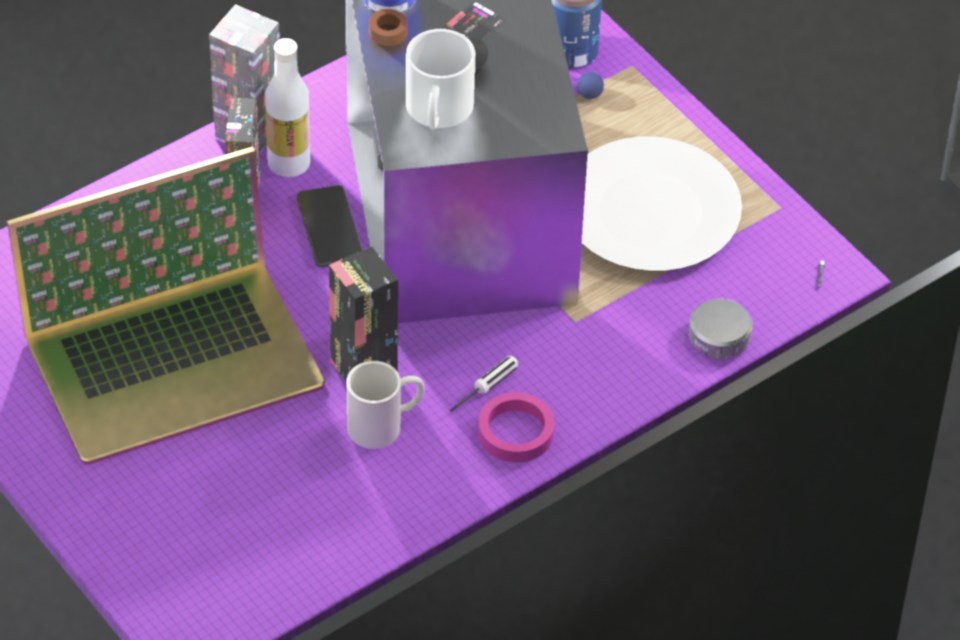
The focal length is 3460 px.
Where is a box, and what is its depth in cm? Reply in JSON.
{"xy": [362, 312], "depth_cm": 452.0}
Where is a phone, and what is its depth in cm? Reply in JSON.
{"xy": [328, 224], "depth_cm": 482.8}
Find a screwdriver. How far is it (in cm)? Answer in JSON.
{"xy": [492, 378], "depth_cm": 464.1}
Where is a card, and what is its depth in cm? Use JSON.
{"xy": [474, 21], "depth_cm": 466.4}
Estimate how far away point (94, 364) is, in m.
4.649
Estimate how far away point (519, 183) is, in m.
4.544
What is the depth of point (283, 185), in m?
4.885
